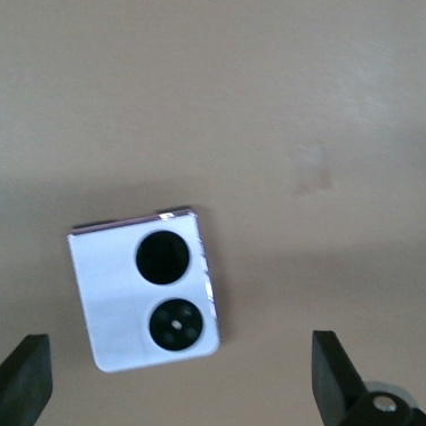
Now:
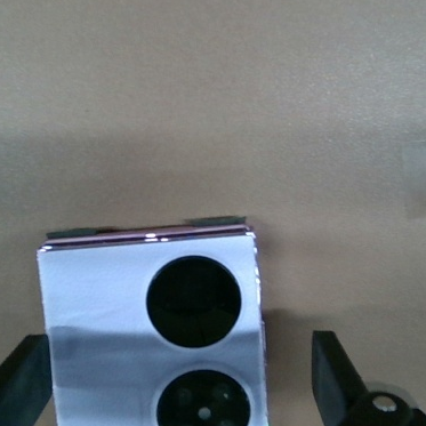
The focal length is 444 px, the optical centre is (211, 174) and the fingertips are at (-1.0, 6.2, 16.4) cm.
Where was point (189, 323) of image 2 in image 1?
[161, 271]
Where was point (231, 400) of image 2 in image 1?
[191, 315]
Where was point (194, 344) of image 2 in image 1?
[166, 283]
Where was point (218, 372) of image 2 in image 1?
[182, 299]
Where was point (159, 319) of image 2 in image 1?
[143, 270]
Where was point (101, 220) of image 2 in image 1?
[103, 216]
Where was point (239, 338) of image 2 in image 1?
[192, 278]
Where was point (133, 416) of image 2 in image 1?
[134, 330]
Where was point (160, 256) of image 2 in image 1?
[141, 233]
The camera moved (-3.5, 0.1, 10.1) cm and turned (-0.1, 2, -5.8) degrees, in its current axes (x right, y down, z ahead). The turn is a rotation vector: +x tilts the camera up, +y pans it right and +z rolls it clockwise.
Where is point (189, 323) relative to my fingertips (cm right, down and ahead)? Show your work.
In image 1: (161, 271)
Lens distortion: small
Corrected for the turn = (161, 271) rotated by (0.1, -2, 5.8) degrees = (136, 264)
Shift in y = 264 - 323 = -59 px
Pixels from centre = 264 - 174 = 90 px
Depth = (focal length * move down - pixels from centre * move ahead) / shift = (444 * 0.1 - 90 * 10.1) / (-59) = (44.4 - 909) / (-59) = -864.6 / (-59) = 14.7 cm
Right of the camera = (x - centre x) * depth / focal length = (189 - 211) * 14.7 / 444 = -0.7 cm
Down from the camera = (y - centre y) * depth / focal length = (323 - 174) * 14.7 / 444 = 4.9 cm
Offset = (right, down, depth) - fingertips = (-0.7, 4.9, 14.7) - (-1.0, 6.2, 16.4) = (0.3, -1.3, -1.7) cm
Between the fingers? maybe
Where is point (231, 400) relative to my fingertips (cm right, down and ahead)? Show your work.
In image 1: (191, 315)
Lens distortion: small
Corrected for the turn = (191, 315) rotated by (0.1, -2, 5.8) degrees = (161, 311)
Shift in y = 311 - 400 = -89 px
Pixels from centre = 311 - 174 = 137 px
Depth = (focal length * move down - pixels from centre * move ahead) / shift = (444 * 0.1 - 137 * 10.1) / (-89) = (44.4 - 1383.7) / (-89) = -1339.3 / (-89) = 15.0 cm
Right of the camera = (x - centre x) * depth / focal length = (231 - 211) * 15.0 / 444 = 0.7 cm
Down from the camera = (y - centre y) * depth / focal length = (400 - 174) * 15.0 / 444 = 7.6 cm
Offset = (right, down, depth) - fingertips = (0.7, 7.6, 15.0) - (-1.0, 6.2, 16.4) = (1.7, 1.4, -1.4) cm
Between the fingers? maybe
